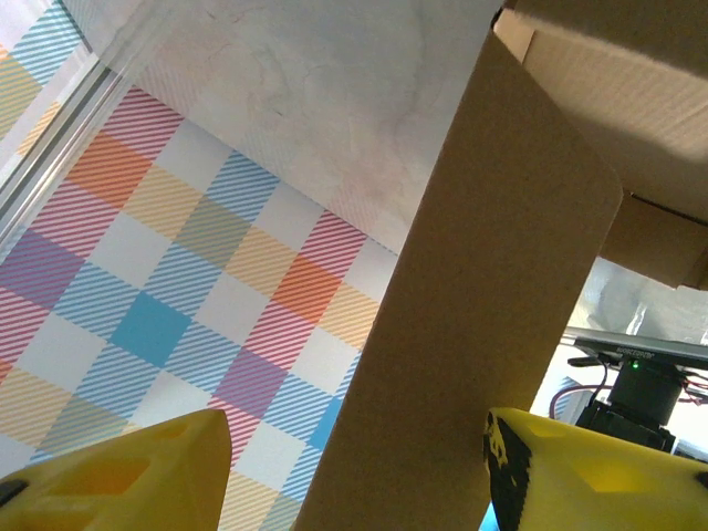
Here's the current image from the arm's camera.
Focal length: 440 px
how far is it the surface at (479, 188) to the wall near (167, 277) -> Estimated: 25.6 inches.
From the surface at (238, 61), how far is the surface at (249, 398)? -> About 19.9 inches, straight-line.
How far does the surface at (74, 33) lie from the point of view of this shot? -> It's about 20.9 inches away.
